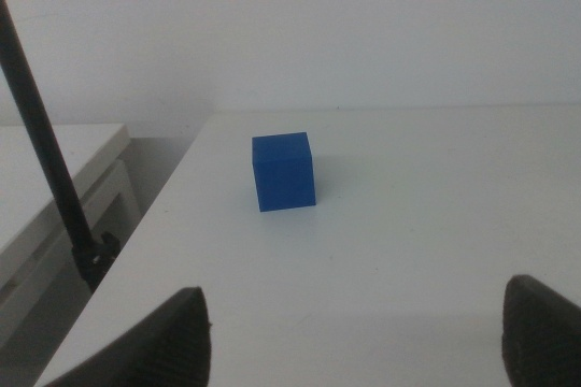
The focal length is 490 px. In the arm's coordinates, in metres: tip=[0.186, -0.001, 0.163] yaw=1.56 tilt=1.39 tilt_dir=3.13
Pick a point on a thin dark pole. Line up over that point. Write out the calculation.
Thin dark pole: pixel (48, 161)
Going straight down, the gripper lands: below the image
Offset right in the image ≈ -0.271 m
Offset up in the image ≈ 0.309 m
Image right, in the arm's axes = (cos(yaw), sin(yaw)) = (cos(1.56), sin(1.56)) = (0.011, 1.000)
Image up, in the arm's axes = (-sin(yaw), cos(yaw)) = (-1.000, 0.011)
Move = offset right × image right + offset up × image up = -0.271 × (0.011, 1.000) + 0.309 × (-1.000, 0.011) = (-0.312, -0.268) m
New position = tip + move = (0.186, -0.001) + (-0.312, -0.268) = (-0.126, -0.269) m
Distance to move = √((-0.312)² + (-0.268)²) = 0.411 m
Lined up already (within 0.02 m)? 0.411 ≥ 0.02, so no
